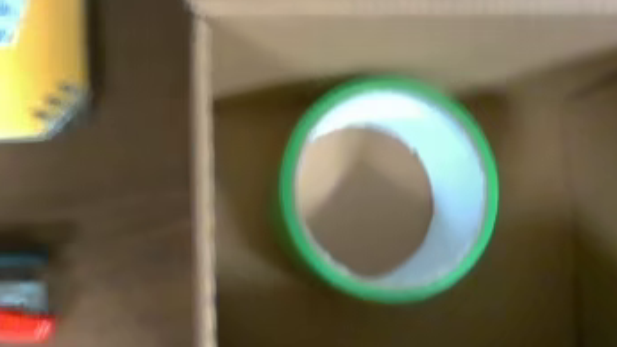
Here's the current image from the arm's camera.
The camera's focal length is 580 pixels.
Of pixel x=519, y=83 and pixel x=315, y=265, the one nearer the lens is pixel x=315, y=265.
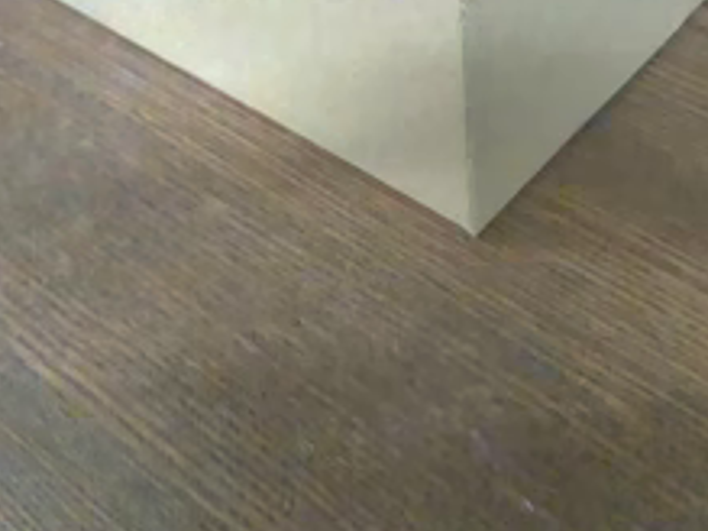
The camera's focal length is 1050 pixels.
Of pixel x=221, y=24 and pixel x=457, y=30, the one nearer the lens is pixel x=457, y=30.
